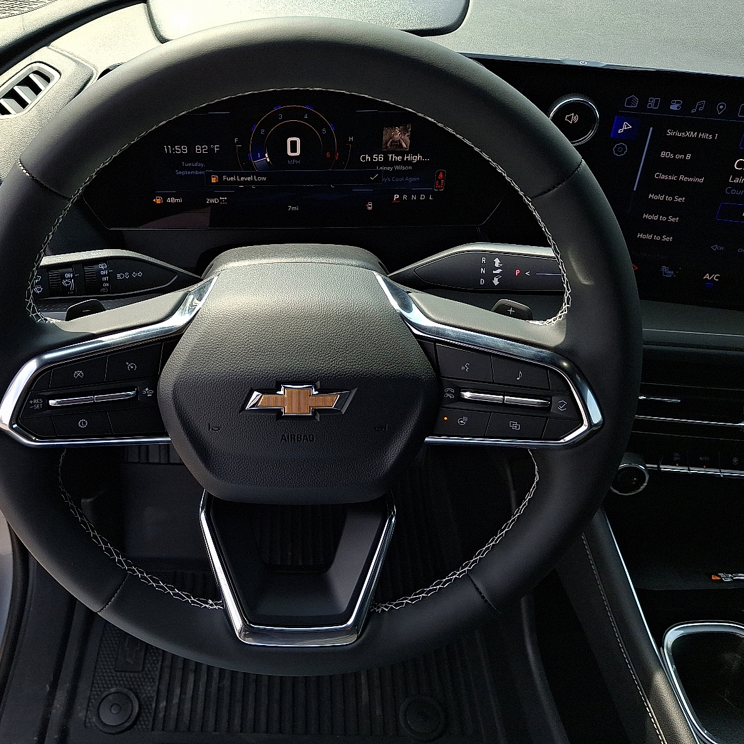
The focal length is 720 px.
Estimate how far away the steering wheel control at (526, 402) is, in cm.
41.2
